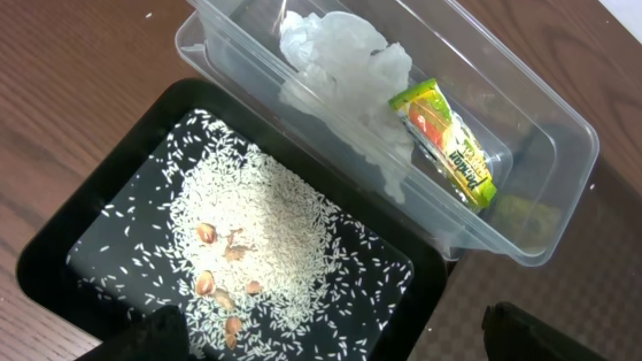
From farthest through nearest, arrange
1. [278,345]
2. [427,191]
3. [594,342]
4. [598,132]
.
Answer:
[598,132], [594,342], [278,345], [427,191]

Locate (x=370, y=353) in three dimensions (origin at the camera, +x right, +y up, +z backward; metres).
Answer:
(0.044, -0.152, -0.321)

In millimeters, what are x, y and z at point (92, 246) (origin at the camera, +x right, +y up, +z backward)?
(-172, -50, -284)

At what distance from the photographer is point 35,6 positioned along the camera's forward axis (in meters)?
0.31

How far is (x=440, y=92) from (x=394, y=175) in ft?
0.40

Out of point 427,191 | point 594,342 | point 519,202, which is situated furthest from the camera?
point 594,342

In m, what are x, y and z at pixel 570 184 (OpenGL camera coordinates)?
(0.200, -0.003, -0.290)

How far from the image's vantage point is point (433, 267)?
1.099 ft

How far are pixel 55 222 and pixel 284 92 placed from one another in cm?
18.5

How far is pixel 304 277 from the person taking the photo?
31.8cm

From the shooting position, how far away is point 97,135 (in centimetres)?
30.1

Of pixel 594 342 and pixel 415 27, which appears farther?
pixel 594 342

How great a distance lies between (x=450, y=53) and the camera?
0.32 meters

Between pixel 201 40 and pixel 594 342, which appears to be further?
pixel 594 342

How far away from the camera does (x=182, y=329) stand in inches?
3.63

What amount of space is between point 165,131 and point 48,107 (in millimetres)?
88

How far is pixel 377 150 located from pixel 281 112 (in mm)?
92

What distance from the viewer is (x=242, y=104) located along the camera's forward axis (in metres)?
0.32

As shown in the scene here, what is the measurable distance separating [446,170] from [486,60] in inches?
4.17

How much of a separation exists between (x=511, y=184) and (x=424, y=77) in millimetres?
134

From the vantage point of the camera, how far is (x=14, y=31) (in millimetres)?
300

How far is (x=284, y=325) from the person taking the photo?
1.009 feet

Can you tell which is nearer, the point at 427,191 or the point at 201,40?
the point at 427,191
